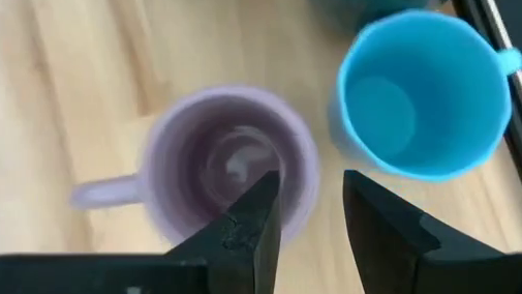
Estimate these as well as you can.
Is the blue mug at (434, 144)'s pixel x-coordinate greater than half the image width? yes
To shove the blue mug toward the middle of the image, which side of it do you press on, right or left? right
